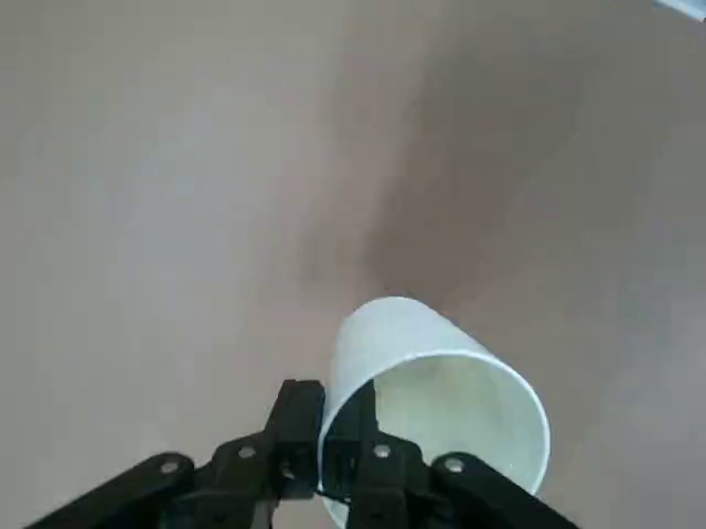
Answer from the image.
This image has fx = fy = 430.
**What's the range from the camera to the surface at <96, 268>?
[A] 12.1 cm [B] 24.7 cm [C] 50.3 cm**
[B] 24.7 cm

**What's the distance to the surface at <462, 128> from the camera position?
[A] 23.6 cm [B] 12.2 cm [C] 46.0 cm [D] 89.5 cm**
[A] 23.6 cm

**Which of the surface at <602, 139> and the surface at <213, 440> is the camera farther from?
[A] the surface at <213, 440> [B] the surface at <602, 139>**
[A] the surface at <213, 440>

**what depth is the surface at <360, 295> at
[A] 15.0 cm [B] 46.5 cm [C] 26.4 cm**
[C] 26.4 cm

